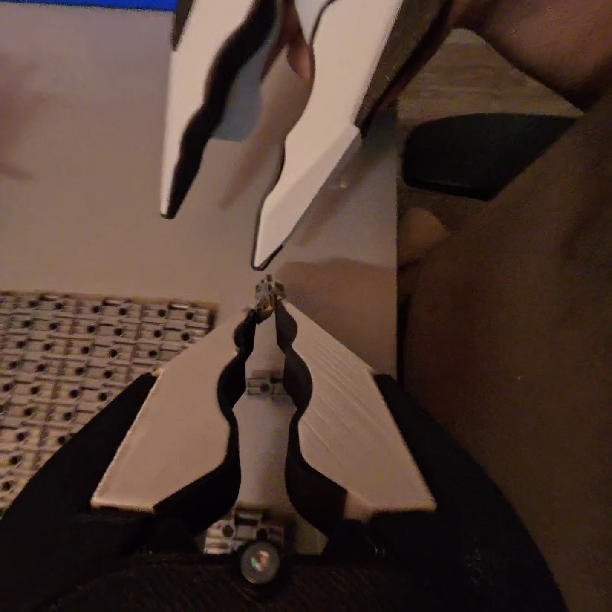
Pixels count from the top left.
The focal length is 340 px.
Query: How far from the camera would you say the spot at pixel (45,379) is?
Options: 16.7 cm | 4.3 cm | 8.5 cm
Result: 16.7 cm
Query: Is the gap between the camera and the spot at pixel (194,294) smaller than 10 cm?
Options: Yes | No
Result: No
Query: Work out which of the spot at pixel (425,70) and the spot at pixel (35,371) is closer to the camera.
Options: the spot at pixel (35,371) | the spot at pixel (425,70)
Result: the spot at pixel (35,371)
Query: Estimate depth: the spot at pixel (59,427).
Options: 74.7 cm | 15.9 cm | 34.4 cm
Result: 15.9 cm
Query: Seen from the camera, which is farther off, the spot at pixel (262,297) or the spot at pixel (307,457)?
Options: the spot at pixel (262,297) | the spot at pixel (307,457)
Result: the spot at pixel (262,297)
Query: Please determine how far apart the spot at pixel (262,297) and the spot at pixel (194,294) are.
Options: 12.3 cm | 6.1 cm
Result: 6.1 cm
